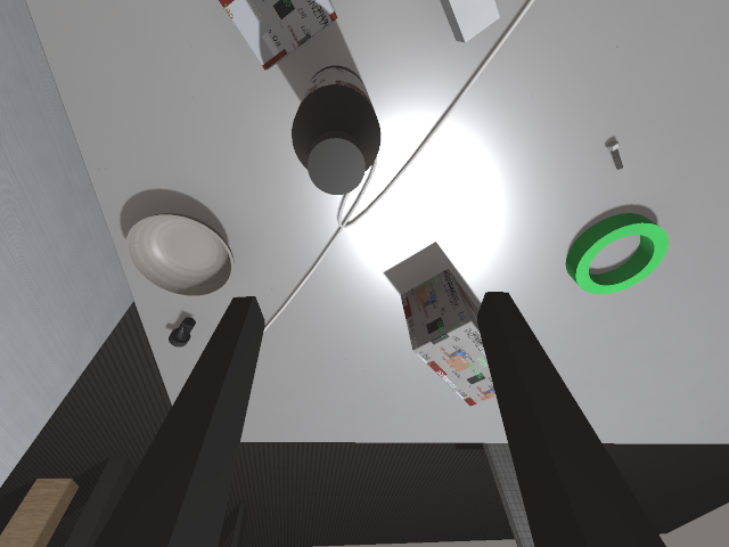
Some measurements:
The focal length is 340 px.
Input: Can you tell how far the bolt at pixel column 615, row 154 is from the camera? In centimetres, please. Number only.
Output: 35.0
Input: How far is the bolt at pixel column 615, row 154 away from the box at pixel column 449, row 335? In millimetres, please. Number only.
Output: 255
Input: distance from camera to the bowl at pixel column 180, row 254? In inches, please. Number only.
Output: 15.5
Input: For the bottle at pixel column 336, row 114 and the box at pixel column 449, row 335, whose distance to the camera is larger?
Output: box
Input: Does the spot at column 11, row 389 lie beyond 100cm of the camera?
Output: no
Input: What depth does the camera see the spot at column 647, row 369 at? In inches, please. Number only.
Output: 23.8
